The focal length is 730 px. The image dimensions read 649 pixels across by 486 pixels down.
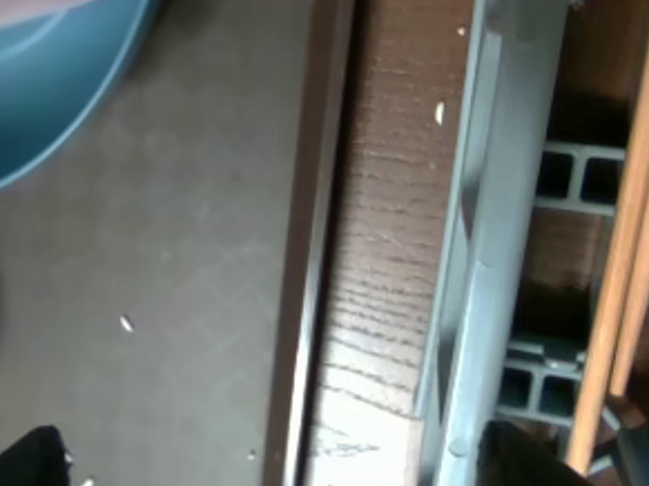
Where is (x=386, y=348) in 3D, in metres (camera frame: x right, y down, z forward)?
(0.021, 0.036, 0.249)

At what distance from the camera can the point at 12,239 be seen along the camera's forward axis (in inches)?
10.41

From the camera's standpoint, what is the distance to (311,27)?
22.1 cm

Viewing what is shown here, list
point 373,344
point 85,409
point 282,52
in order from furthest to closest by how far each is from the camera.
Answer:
point 85,409 > point 373,344 > point 282,52

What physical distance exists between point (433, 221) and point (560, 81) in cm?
5.6

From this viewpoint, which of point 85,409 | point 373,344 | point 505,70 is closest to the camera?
point 505,70

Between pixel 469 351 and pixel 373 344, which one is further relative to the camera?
pixel 373 344

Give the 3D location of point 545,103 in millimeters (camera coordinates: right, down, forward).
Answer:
(36, -23, 122)

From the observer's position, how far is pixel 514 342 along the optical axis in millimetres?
226

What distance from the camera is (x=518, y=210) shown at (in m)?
0.128

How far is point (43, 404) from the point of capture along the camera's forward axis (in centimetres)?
28.4

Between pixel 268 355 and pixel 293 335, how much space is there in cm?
1.3

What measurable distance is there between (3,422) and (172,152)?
0.465 ft

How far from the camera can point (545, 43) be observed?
119 mm

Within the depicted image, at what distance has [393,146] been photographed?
22.9 centimetres

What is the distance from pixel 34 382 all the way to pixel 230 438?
0.083 m

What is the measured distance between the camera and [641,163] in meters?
0.197

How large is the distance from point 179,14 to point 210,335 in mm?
111

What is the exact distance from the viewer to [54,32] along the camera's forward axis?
0.236 metres

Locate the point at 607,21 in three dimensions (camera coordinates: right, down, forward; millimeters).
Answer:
(78, -62, 206)

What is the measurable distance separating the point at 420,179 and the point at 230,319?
0.083 m

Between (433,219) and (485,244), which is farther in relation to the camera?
(433,219)
